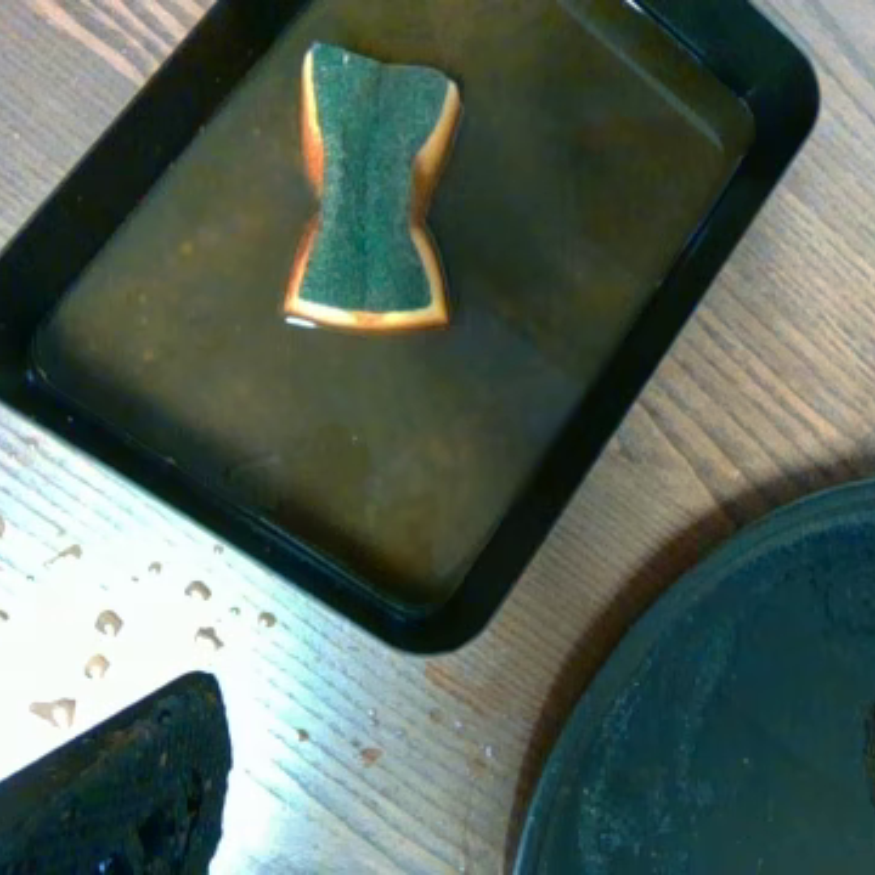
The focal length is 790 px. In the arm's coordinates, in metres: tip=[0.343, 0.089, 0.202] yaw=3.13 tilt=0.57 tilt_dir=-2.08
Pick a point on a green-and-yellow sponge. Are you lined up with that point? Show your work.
Green-and-yellow sponge: at (377, 108)
Spot straight below the gripper: (383, 548)
Gap right in the picture ≈ -0.008 m
Gap up in the picture ≈ 0.153 m
Picture right, in the arm's axes = (cos(yaw), sin(yaw)) = (cos(3.13), sin(3.13)) = (-1.000, 0.012)
Picture up, in the arm's axes = (-sin(yaw), cos(yaw)) = (-0.012, -1.000)
Move = gap right × picture right + gap up × picture up = -0.008 × (-1.000, 0.012) + 0.153 × (-0.012, -1.000) = (0.006, -0.153) m
Goal = tip + move = (0.343, 0.089) + (0.006, -0.153) = (0.349, -0.064) m
Distance to move = √(0.006² + (-0.153)²) = 0.153 m
Lined up (within 0.02 m)? 0.153 ≥ 0.02, so no
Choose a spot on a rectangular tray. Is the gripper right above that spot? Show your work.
Rectangular tray: at (377, 458)
Spot straight below the gripper: (383, 548)
Gap right in the picture ≈ -0.003 m
Gap up in the picture ≈ 0.033 m
Picture right, in the arm's axes = (cos(yaw), sin(yaw)) = (cos(3.13), sin(3.13)) = (-1.000, 0.012)
Picture up, in the arm's axes = (-sin(yaw), cos(yaw)) = (-0.012, -1.000)
Move = gap right × picture right + gap up × picture up = -0.003 × (-1.000, 0.012) + 0.033 × (-0.012, -1.000) = (0.003, -0.033) m
Goal = tip + move = (0.343, 0.089) + (0.003, -0.033) = (0.346, 0.056) m
Distance to move = √(0.003² + (-0.033)²) = 0.033 m
Lined up (within 0.02 m)? 0.033 ≥ 0.02, so no
